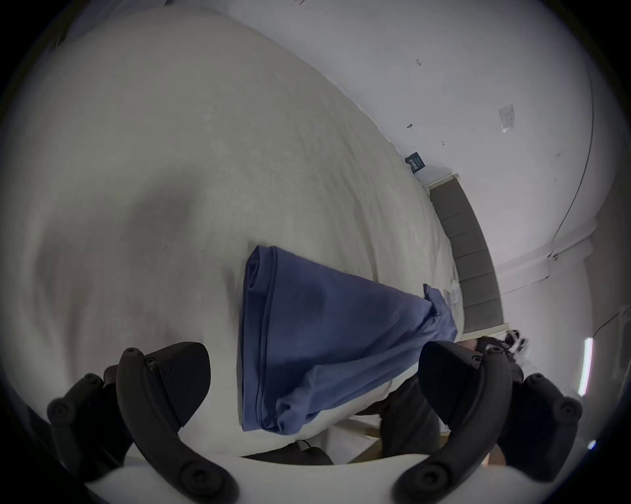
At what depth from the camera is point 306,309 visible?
149 mm

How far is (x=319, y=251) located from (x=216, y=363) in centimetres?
13.7

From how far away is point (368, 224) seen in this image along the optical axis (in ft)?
0.947

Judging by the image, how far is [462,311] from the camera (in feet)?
2.815

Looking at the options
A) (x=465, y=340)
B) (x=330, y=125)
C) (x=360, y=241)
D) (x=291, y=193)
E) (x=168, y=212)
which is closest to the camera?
(x=168, y=212)

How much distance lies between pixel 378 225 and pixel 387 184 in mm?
205

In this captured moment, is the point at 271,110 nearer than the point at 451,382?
No

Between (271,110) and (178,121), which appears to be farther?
(271,110)

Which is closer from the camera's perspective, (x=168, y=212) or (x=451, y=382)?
(x=451, y=382)

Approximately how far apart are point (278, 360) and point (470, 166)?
1805mm

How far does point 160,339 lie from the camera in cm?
7.4

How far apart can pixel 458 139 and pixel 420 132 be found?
330 mm

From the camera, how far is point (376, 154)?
487 millimetres

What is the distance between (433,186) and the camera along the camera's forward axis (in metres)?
1.270

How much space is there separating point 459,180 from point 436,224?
0.635 m

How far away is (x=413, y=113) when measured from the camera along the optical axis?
0.829 metres

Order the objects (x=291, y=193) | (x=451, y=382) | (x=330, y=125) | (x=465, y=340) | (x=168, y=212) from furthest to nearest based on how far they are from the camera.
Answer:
(x=465, y=340) → (x=330, y=125) → (x=291, y=193) → (x=168, y=212) → (x=451, y=382)

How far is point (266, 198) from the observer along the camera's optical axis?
0.161 metres

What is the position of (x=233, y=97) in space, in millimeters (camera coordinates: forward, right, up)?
(164, -102, 193)

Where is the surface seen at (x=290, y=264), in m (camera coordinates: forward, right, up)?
(0.146, -0.020, -0.010)

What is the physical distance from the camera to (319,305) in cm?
15.8

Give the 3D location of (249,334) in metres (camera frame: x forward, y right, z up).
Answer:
(0.116, -0.046, -0.057)

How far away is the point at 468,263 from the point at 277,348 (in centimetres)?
129.5
